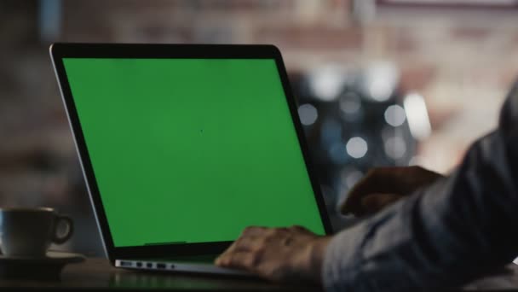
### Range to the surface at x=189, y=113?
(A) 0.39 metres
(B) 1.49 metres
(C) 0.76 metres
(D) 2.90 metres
B

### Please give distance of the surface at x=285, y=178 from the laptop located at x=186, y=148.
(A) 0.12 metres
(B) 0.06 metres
A

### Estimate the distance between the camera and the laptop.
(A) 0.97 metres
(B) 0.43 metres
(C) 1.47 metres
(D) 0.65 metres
C

